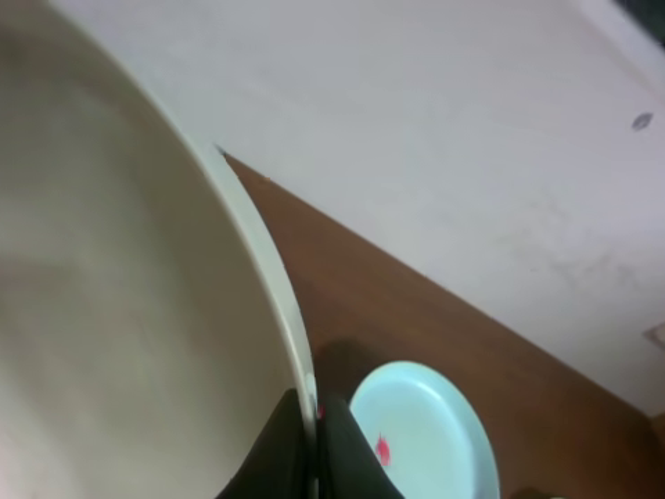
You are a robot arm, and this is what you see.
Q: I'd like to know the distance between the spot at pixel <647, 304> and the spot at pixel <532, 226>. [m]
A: 0.250 m
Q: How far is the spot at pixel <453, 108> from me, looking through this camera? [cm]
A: 53.8 cm
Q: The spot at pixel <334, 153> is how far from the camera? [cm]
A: 58.3 cm
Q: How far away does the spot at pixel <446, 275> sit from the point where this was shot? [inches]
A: 27.7 in
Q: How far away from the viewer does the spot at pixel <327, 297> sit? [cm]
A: 53.6 cm
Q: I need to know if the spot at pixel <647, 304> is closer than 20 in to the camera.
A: nope
